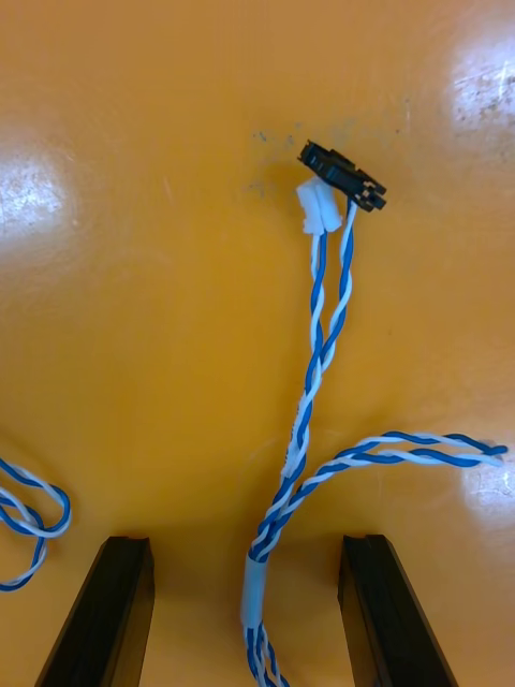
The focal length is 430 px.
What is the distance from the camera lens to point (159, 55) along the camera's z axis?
6.8 cm

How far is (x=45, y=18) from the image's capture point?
2.62 inches

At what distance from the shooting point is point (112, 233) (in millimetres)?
77

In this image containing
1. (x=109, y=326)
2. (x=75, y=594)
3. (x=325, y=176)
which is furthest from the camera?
(x=75, y=594)

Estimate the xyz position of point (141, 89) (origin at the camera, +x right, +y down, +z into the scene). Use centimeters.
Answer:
(-1.8, -4.2, 7.0)

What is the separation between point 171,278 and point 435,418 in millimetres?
61

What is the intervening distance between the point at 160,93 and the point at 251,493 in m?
0.081

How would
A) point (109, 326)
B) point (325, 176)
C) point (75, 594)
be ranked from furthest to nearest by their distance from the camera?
point (75, 594), point (109, 326), point (325, 176)

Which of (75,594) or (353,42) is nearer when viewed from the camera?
(353,42)

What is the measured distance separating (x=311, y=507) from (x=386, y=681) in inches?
1.33

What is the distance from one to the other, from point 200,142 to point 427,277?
0.157ft

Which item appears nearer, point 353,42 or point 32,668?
point 353,42

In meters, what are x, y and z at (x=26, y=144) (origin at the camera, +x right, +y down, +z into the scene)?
(-0.038, -0.034, 0.072)

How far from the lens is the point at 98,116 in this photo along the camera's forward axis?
71mm

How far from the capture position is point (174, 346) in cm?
8.4

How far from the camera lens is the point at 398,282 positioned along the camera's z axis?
0.261 ft

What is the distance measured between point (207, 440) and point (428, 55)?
0.081m

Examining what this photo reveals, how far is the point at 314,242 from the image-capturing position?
0.249 feet

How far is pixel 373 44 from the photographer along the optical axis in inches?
2.65

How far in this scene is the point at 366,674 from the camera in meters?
0.079

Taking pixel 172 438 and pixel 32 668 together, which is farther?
pixel 32 668

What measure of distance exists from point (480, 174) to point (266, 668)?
0.420 ft

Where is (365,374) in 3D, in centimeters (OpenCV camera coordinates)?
(2.4, 0.6, 8.5)
